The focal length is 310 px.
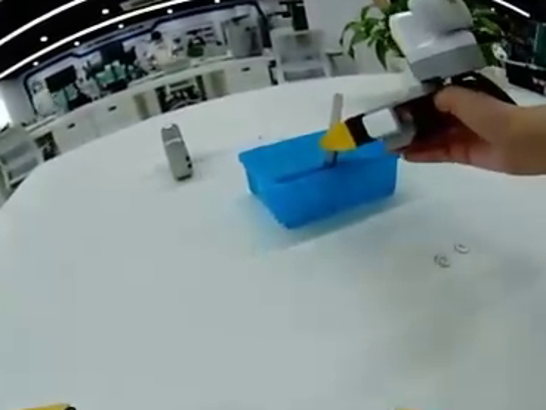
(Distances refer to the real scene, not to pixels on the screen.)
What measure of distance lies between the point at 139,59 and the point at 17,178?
3364 mm

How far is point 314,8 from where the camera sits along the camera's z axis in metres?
3.185

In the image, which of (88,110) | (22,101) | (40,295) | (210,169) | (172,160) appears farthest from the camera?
(22,101)

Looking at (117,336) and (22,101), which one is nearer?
(117,336)

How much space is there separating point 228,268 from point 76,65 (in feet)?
19.341

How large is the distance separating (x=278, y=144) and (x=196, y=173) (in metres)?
0.160

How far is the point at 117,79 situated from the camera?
4.615 meters

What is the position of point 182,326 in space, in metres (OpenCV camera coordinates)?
(-0.072, 0.097, 0.231)

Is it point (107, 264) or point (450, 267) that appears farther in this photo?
point (107, 264)

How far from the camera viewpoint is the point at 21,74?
4.024 m

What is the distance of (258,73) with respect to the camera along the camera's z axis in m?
2.636

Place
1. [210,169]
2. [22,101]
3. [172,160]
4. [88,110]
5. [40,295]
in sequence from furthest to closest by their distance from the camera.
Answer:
[22,101] > [88,110] > [210,169] > [172,160] > [40,295]

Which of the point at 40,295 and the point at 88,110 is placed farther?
the point at 88,110

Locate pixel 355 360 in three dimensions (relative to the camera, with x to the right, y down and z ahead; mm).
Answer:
(59, 103, 189)

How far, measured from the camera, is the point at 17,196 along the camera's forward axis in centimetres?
66.0

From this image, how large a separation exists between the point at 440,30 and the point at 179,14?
5.802 metres

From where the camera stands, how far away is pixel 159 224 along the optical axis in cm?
37.6

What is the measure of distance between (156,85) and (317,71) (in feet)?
4.866

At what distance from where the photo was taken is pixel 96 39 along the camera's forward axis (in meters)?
4.353

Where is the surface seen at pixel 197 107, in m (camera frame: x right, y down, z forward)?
(-0.242, -0.335, 0.997)

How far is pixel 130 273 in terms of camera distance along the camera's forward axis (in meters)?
0.299

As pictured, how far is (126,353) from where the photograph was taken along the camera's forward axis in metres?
0.211

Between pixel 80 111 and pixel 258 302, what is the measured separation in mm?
2717
